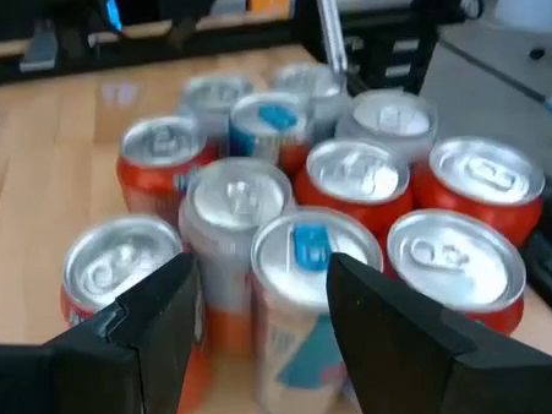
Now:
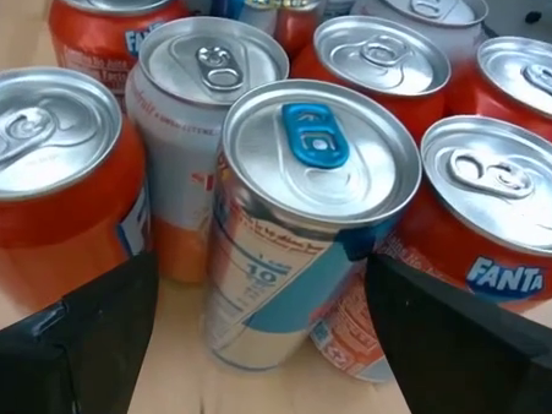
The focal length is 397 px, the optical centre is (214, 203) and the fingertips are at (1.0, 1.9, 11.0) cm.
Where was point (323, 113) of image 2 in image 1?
[317, 229]
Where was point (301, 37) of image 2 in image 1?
[298, 159]
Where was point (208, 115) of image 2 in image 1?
[239, 236]
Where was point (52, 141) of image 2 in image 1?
[139, 267]
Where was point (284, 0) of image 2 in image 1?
[282, 140]
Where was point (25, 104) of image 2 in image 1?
[118, 243]
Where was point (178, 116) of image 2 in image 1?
[218, 238]
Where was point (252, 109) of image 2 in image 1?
[270, 232]
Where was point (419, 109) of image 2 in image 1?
[387, 210]
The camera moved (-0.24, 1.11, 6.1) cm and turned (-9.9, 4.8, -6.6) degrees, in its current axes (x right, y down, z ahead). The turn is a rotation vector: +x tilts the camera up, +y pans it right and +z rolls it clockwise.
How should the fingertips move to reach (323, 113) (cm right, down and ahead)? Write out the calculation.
Same point in image 1: (317, 229)
Lens distortion: small
Corrected for the turn = (317, 229) rotated by (9.9, -4.8, 6.6) degrees = (283, 170)
Shift in y = 170 - 113 = 57 px
Pixels from centre = 170 - 203 = -33 px
Depth = (focal length * move down - pixels from centre * move ahead) / shift = (397 * 1.11 - (-33) * 6.1) / 57 = (440.67 - (-201.3)) / 57 = 641.97 / 57 = 11.3 cm
Right of the camera = (x - centre x) * depth / focal length = (323 - 214) * 11.3 / 397 = 3.1 cm
Down from the camera = (y - centre y) * depth / focal length = (113 - 203) * 11.3 / 397 = -2.6 cm
Offset = (right, down, depth) - fingertips = (3.1, -2.6, 11.3) - (1.0, 1.9, 11.0) = (2.1, -4.5, 0.3) cm
Would closing now pinch that exact spot? no
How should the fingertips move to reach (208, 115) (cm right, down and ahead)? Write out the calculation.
Same point in image 1: (239, 236)
Lens distortion: small
Corrected for the turn = (239, 236) rotated by (9.9, -4.8, 6.6) degrees = (206, 168)
Shift in y = 168 - 115 = 53 px
Pixels from centre = 168 - 203 = -35 px
Depth = (focal length * move down - pixels from centre * move ahead) / shift = (397 * 1.11 - (-35) * 6.1) / 53 = (440.67 - (-213.5)) / 53 = 654.17 / 53 = 12.3 cm
Right of the camera = (x - centre x) * depth / focal length = (208 - 214) * 12.3 / 397 = -0.2 cm
Down from the camera = (y - centre y) * depth / focal length = (115 - 203) * 12.3 / 397 = -2.7 cm
Offset = (right, down, depth) - fingertips = (-0.2, -2.7, 12.3) - (1.0, 1.9, 11.0) = (-1.2, -4.6, 1.3) cm
Would closing now pinch that exact spot? no
